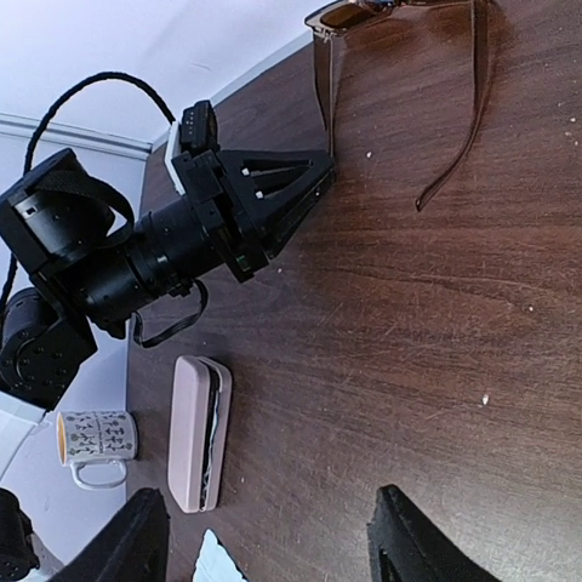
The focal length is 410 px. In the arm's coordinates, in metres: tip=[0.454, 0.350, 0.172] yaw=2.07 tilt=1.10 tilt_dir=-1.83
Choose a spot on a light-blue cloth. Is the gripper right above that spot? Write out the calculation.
Light-blue cloth: pixel (215, 566)
Where the gripper would land: (509, 431)
Error right in the image ~ -0.319 m
Error up in the image ~ -0.178 m
Image right, in the arm's axes = (cos(yaw), sin(yaw)) = (cos(2.07), sin(2.07)) = (-0.479, 0.878)
Image up, in the arm's axes = (-sin(yaw), cos(yaw)) = (-0.878, -0.479)
Move = error right * image right + error up * image up = -0.319 * (-0.479, 0.878) + (-0.178) * (-0.878, -0.479) = (0.309, -0.195) m
Goal = tip + move = (0.454, 0.350) + (0.309, -0.195) = (0.763, 0.155) m
Length of the move = sqrt(0.309**2 + (-0.195)**2) = 0.365 m
Lined up (within 0.02 m)? 0.365 >= 0.02, so no
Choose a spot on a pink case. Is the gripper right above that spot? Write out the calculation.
Pink case: pixel (194, 370)
Where the gripper would land: (509, 431)
Error right in the image ~ -0.268 m
Error up in the image ~ 0.048 m
Image right, in the arm's axes = (cos(yaw), sin(yaw)) = (cos(2.07), sin(2.07)) = (-0.479, 0.878)
Image up, in the arm's axes = (-sin(yaw), cos(yaw)) = (-0.878, -0.479)
Move = error right * image right + error up * image up = -0.268 * (-0.479, 0.878) + 0.048 * (-0.878, -0.479) = (0.086, -0.258) m
Goal = tip + move = (0.454, 0.350) + (0.086, -0.258) = (0.540, 0.092) m
Length of the move = sqrt(0.086**2 + (-0.258)**2) = 0.272 m
Lined up (within 0.02 m)? 0.272 >= 0.02, so no
